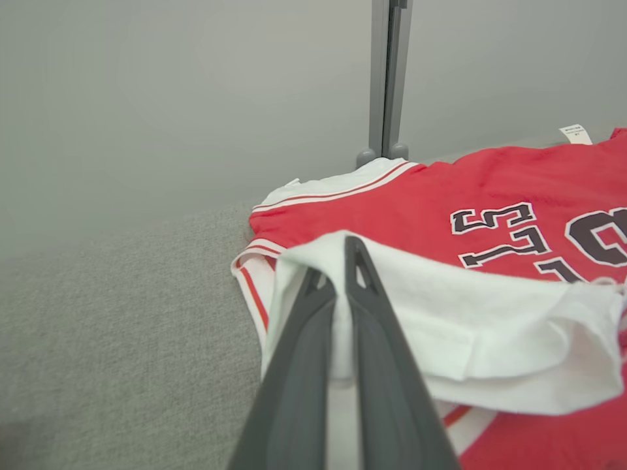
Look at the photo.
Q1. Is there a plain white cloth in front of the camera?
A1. Yes, a plain white cloth is there.

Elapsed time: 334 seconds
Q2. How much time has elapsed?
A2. The elapsed time is 334 seconds.

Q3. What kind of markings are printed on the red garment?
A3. It has dark letters or numbers with white outlines.

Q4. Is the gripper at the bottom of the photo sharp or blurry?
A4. The gripper looks blurry and out of focus.

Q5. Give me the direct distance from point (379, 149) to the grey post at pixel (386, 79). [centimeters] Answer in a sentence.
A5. The actual distance between point (379, 149) and the grey post at pixel (386, 79) is close to 12.2 cm.

